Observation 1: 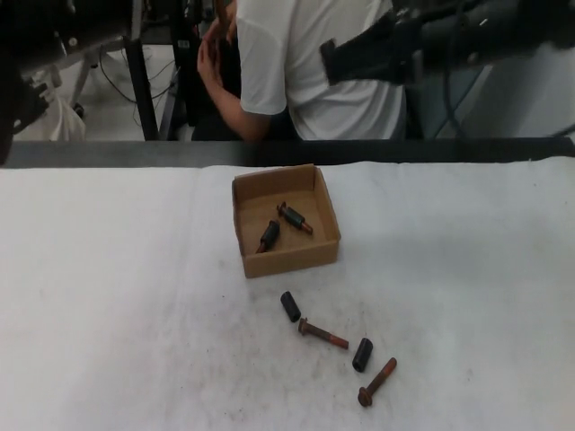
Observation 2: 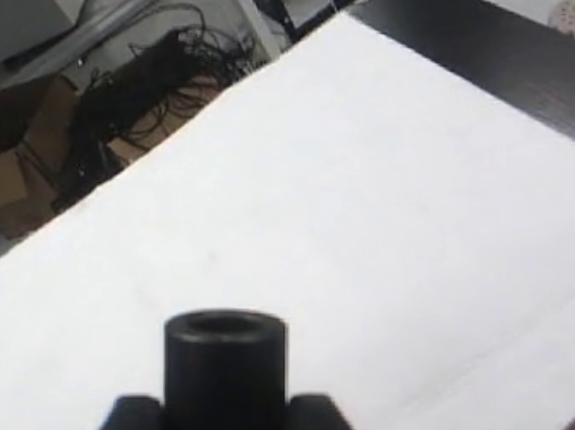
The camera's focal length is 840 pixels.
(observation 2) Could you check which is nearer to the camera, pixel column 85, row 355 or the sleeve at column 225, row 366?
the sleeve at column 225, row 366
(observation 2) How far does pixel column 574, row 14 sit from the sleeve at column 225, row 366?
~74.0 inches
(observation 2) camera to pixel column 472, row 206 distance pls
~21.9 inches
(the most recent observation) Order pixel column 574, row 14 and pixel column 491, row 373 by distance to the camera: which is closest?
pixel column 491, row 373
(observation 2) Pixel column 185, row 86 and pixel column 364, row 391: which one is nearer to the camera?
pixel column 364, row 391
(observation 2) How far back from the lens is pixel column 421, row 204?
~22.7 inches
